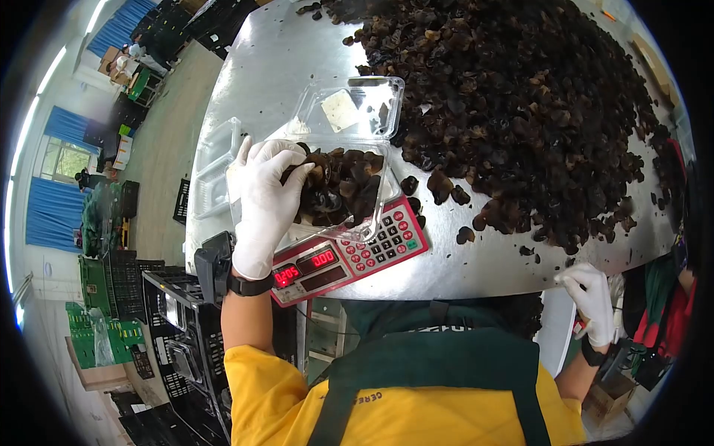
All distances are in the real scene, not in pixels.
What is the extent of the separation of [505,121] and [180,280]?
910mm

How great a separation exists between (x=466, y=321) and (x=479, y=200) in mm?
210

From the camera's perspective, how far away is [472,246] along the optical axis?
0.365m

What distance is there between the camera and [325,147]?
1.122 feet

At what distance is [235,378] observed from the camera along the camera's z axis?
0.735 feet

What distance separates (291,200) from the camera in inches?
9.72

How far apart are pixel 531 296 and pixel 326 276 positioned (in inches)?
46.95

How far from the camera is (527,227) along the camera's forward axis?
325 millimetres

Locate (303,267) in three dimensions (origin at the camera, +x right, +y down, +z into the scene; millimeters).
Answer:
(-91, 77, 382)

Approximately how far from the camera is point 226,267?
24.6cm

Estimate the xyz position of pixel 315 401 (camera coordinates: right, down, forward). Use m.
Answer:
(-0.047, 0.206, 0.201)

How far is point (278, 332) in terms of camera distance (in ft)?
2.128

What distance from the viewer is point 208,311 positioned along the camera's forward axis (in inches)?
15.08

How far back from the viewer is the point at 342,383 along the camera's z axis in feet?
0.662

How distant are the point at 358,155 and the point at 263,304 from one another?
0.241m

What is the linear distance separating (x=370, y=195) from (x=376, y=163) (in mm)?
52

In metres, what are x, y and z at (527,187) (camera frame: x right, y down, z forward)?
(0.291, -0.059, 0.308)
